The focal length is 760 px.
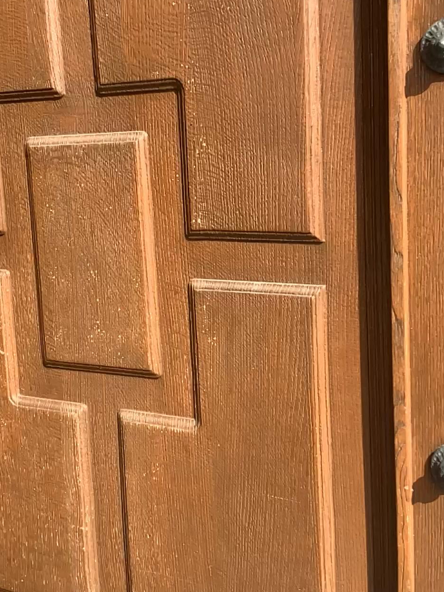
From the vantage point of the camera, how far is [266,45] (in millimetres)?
982

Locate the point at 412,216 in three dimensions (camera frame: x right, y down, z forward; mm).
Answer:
(235, -98, 945)

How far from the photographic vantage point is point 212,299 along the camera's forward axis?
1102mm

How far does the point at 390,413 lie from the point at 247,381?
20 centimetres

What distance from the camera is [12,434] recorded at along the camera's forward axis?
1320 mm

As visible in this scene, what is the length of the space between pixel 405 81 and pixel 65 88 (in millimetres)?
510

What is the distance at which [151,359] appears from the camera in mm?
1174

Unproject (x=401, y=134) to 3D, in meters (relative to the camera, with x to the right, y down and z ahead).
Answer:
(0.22, -0.20, 0.93)

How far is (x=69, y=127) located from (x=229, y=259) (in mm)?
328

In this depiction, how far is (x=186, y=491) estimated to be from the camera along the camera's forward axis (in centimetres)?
119

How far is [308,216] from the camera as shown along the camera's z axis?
1011 millimetres

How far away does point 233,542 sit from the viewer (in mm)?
1167

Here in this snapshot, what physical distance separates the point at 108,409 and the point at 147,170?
0.39 meters

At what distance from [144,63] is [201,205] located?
0.72ft

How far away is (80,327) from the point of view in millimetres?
1212

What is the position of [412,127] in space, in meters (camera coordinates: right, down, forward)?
(0.23, -0.20, 0.92)

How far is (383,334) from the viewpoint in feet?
3.28
